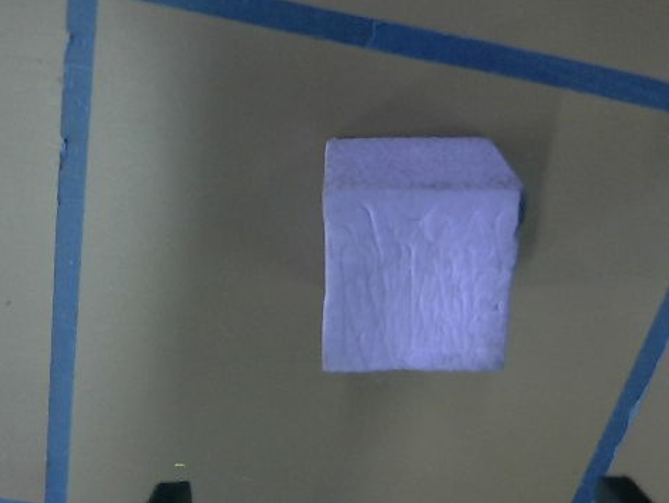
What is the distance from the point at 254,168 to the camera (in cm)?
24.4

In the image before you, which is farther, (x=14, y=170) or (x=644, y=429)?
(x=644, y=429)

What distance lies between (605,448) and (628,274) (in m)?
0.086

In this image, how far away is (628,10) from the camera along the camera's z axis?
222mm

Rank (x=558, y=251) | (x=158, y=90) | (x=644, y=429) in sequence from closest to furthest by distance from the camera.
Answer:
(x=158, y=90), (x=558, y=251), (x=644, y=429)

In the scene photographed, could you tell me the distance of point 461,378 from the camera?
0.280 m

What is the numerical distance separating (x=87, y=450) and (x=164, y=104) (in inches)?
6.37

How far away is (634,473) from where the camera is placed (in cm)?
29.9

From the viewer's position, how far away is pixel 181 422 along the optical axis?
0.289 m

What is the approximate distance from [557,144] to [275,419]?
0.535 feet

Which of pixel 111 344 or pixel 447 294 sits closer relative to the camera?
pixel 447 294

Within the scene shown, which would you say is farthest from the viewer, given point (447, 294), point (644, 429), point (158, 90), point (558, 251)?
point (644, 429)

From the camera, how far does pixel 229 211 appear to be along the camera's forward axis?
251mm

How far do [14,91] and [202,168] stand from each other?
0.070m

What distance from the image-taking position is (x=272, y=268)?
0.260 m

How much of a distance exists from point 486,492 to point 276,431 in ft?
0.334

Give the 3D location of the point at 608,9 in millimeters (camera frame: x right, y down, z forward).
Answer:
(93, -82, 222)

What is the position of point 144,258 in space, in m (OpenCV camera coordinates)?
(-0.074, 0.003, 0.259)

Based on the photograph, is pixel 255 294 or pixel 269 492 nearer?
pixel 255 294

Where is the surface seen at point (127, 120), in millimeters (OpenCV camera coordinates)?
(-75, -47, 238)

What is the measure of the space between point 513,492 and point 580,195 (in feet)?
0.473

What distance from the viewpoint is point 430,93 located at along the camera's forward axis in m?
0.233

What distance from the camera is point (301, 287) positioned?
0.263 meters
